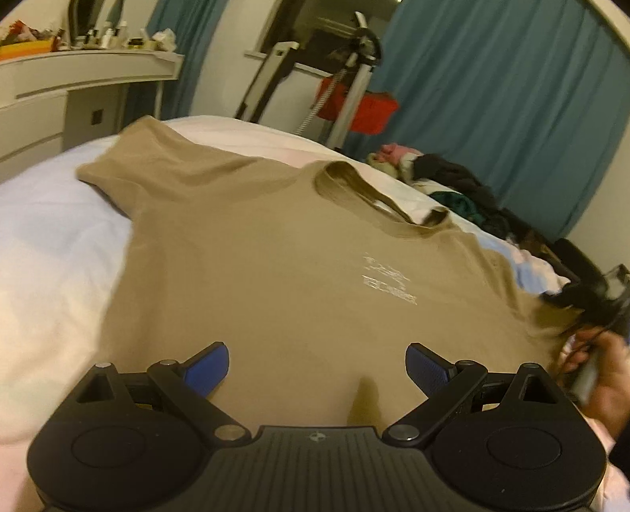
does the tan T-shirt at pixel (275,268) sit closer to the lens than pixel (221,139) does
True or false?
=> True
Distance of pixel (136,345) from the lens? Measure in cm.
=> Roughly 12.8 cm
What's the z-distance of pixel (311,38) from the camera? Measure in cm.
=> Roughly 143.9 cm
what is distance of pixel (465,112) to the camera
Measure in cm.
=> Roughly 138.1 cm
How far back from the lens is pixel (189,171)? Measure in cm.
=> Roughly 27.9 cm
